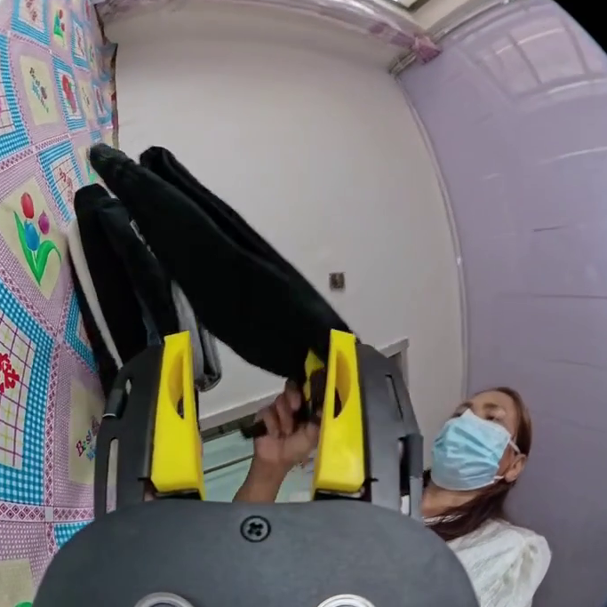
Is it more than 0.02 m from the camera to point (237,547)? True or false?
true
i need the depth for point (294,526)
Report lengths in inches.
1.6 in
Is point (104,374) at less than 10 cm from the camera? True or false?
false
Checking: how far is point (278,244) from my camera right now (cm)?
105.8 cm
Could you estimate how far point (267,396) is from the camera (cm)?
104.4 cm
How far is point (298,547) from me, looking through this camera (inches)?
1.4 in
